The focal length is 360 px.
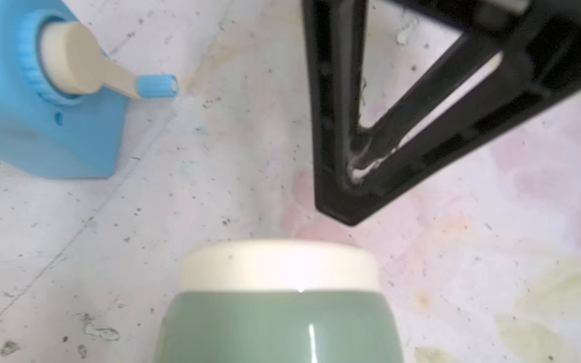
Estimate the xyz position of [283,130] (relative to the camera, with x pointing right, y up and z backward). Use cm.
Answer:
(-0.4, 2.5, -19.8)

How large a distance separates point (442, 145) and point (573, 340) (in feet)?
0.394

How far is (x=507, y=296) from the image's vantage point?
158mm

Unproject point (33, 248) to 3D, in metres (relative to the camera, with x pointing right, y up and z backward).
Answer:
(-0.139, -0.034, -0.191)

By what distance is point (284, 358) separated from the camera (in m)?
0.063

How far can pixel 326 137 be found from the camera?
0.108m

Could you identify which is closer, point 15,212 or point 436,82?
point 436,82

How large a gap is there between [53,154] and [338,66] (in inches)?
5.77

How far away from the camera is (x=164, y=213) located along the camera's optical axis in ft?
0.621

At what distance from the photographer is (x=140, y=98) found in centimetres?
21.6

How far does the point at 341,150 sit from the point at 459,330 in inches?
4.06

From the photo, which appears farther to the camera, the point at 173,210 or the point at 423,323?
the point at 173,210

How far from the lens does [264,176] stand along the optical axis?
19.0cm

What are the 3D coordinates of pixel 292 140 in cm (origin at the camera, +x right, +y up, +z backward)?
(0.1, 1.9, -19.5)

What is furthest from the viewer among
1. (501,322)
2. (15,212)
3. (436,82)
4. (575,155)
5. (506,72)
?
(15,212)

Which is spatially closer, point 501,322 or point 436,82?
point 436,82

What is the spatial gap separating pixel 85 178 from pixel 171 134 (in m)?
0.053

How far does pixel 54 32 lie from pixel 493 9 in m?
0.148

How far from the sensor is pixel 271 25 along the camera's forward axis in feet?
0.728

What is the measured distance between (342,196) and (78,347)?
152mm

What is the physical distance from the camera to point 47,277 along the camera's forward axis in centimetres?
18.4

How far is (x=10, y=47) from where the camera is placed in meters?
0.134

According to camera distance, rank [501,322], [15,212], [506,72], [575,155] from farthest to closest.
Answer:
[15,212]
[575,155]
[501,322]
[506,72]
